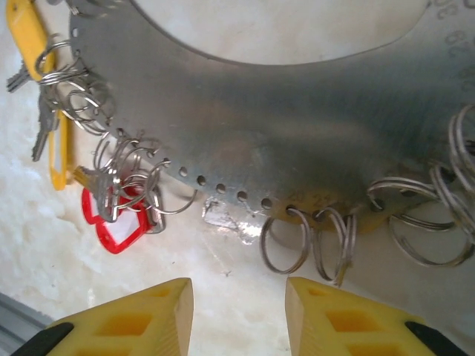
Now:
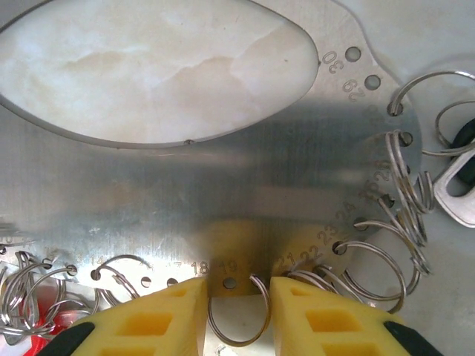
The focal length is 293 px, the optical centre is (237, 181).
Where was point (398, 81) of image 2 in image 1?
out of view
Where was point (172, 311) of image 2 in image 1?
on the gripper
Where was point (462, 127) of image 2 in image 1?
out of view
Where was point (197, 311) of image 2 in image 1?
on the gripper
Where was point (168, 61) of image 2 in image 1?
out of view
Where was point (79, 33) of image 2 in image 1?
out of view
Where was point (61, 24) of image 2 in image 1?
out of view
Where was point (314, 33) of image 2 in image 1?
out of view
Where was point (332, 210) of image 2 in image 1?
moved
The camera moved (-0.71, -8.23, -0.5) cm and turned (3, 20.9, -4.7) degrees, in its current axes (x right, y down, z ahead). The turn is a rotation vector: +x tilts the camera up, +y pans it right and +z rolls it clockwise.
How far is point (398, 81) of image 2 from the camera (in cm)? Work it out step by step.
Same point in image 1: out of view, so can't triangulate
Depth by eye ~ 8.3 cm
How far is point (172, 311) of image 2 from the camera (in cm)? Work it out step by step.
Same point in image 1: it moves with the camera, so can't triangulate
Depth by eye ~ 6.9 cm
